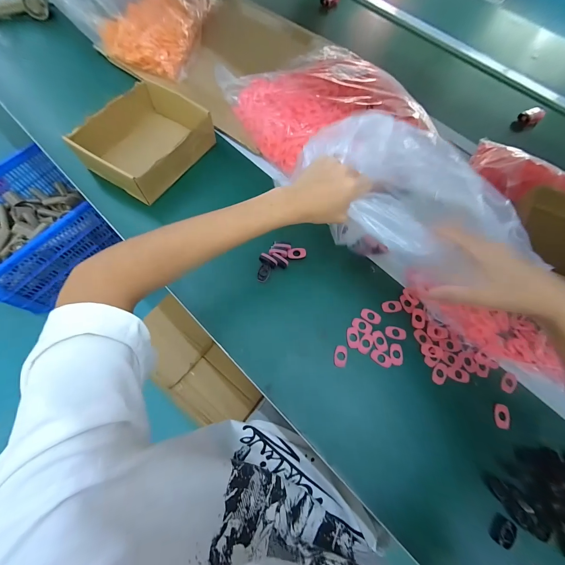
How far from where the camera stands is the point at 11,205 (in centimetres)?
107.0

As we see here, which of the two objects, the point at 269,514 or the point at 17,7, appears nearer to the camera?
the point at 269,514

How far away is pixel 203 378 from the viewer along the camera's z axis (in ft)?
2.501

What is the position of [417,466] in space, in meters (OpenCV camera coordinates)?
(0.193, 0.262, 0.382)

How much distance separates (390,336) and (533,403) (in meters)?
0.226

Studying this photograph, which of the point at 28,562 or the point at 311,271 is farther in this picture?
the point at 311,271

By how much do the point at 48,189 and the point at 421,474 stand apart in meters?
1.653

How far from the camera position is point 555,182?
0.513 m

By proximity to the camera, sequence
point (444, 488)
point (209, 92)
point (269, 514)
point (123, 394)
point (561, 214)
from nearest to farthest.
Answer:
point (123, 394) < point (269, 514) < point (444, 488) < point (561, 214) < point (209, 92)

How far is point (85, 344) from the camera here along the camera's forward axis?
0.689 ft

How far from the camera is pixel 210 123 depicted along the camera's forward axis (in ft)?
1.741

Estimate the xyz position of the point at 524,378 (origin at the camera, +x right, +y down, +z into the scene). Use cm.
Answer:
(37.4, 14.9, 41.5)

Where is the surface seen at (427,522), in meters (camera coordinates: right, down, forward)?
(0.190, 0.314, 0.350)

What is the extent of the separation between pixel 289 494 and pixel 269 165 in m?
0.569

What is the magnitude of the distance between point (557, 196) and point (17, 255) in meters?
1.513

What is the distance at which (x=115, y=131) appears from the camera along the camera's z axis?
20.38 inches

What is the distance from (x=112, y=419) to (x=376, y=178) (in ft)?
1.431

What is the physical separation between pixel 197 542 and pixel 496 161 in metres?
0.745

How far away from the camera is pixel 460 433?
0.393 m

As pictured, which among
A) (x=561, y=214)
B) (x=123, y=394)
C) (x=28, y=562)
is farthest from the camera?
(x=561, y=214)

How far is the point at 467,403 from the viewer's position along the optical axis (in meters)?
0.404

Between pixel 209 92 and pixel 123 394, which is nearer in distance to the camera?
pixel 123 394

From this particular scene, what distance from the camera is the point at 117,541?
0.156 meters
